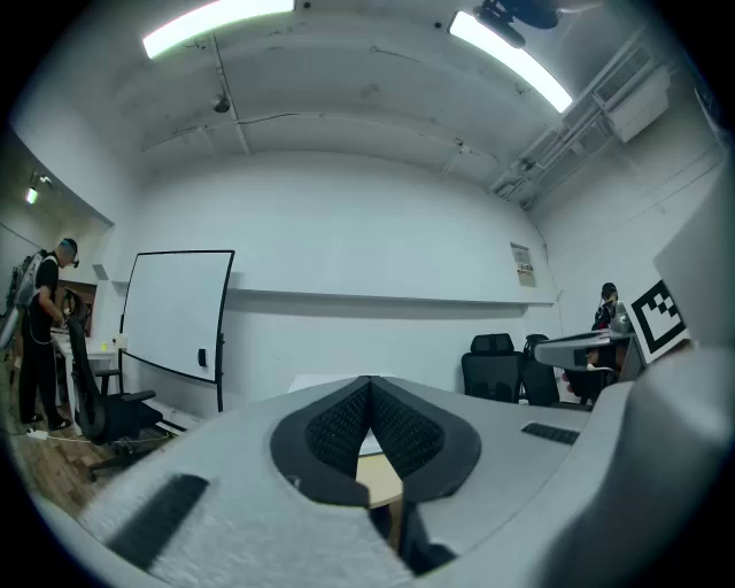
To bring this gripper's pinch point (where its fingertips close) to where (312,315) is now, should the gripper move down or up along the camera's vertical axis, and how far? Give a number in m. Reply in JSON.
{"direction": "down", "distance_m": 0.120}

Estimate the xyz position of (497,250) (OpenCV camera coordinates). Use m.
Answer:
(1.413, -0.452, 1.609)

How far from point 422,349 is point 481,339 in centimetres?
50.8

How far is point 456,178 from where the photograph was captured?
1.776m

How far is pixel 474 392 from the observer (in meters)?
1.113

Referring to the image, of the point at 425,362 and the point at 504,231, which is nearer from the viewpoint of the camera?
the point at 425,362

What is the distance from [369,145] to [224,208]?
1.524m

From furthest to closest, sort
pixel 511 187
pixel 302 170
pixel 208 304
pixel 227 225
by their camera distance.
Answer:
pixel 511 187
pixel 302 170
pixel 227 225
pixel 208 304

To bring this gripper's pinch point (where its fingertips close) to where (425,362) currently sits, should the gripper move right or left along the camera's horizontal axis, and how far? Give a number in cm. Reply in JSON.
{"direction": "right", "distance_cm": 46.0}

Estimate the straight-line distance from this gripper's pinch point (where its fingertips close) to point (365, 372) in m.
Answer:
1.253

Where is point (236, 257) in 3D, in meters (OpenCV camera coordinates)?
(-1.007, -0.263, 1.121)

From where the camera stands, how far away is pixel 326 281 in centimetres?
120.5

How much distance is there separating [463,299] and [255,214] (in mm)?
1900

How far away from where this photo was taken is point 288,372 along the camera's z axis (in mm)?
1141

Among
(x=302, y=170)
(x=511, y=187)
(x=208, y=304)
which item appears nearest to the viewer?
(x=208, y=304)

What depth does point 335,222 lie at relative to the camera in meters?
1.330

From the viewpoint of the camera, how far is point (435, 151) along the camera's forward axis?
57.49 inches

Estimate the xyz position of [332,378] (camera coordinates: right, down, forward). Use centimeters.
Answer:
(-15.1, 36.3, 67.7)

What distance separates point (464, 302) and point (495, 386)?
0.752m

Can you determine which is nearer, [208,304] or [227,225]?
[208,304]

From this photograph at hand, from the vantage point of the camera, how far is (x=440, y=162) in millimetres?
1593

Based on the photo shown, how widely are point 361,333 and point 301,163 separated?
1.714m

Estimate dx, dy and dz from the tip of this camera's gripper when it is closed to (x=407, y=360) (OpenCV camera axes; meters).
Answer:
(0.300, 0.486, 1.195)

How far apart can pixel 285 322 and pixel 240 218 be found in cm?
95.2

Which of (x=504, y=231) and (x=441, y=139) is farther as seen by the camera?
(x=504, y=231)

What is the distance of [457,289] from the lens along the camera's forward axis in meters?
1.384

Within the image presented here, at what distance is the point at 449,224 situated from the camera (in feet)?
5.080
